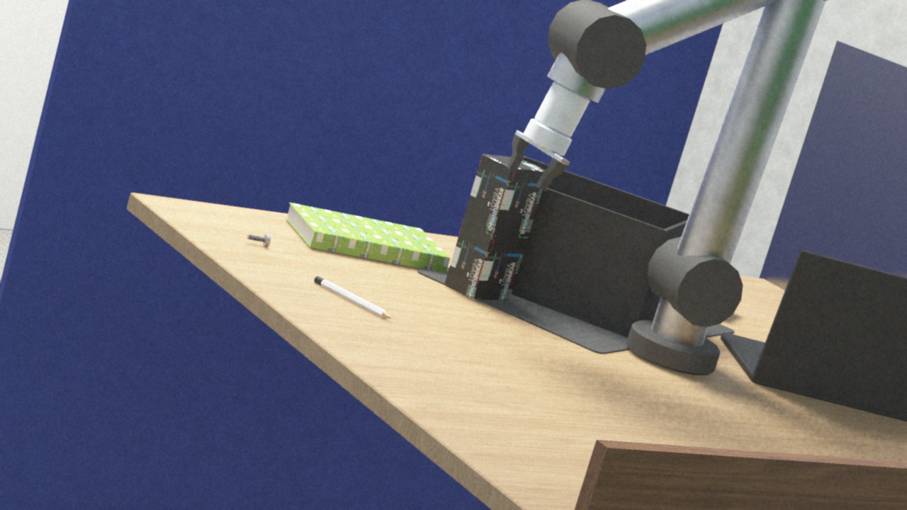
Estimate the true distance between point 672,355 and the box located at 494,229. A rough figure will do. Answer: 0.3 metres.
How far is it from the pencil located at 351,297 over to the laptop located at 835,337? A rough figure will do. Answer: 0.7 metres.
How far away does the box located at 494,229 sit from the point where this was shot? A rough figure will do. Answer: 3.0 metres.
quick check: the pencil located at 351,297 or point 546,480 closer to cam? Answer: Point 546,480.
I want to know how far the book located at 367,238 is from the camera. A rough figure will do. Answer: 3.1 metres.
